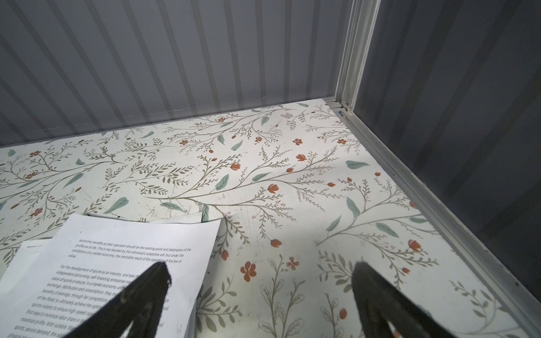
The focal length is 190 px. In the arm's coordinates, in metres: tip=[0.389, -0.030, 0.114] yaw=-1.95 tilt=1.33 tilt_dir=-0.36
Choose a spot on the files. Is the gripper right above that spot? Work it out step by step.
Files: at (117, 278)
Where the gripper would land: (266, 326)
Gap right in the picture ≈ -0.154 m
Gap up in the picture ≈ 0.041 m
Picture right, in the arm's axes = (cos(yaw), sin(yaw)) = (cos(-1.95), sin(-1.95)) = (-0.370, -0.929)
Picture up, in the arm's axes = (-sin(yaw), cos(yaw)) = (0.929, -0.370)
Move = gap right * picture right + gap up * picture up = -0.154 * (-0.370, -0.929) + 0.041 * (0.929, -0.370) = (0.095, 0.128) m
New position = tip + move = (0.389, -0.030) + (0.095, 0.128) = (0.484, 0.098) m
Distance to move = sqrt(0.095^2 + 0.128^2) = 0.159 m
Lined up (within 0.02 m)? 0.159 >= 0.02, so no
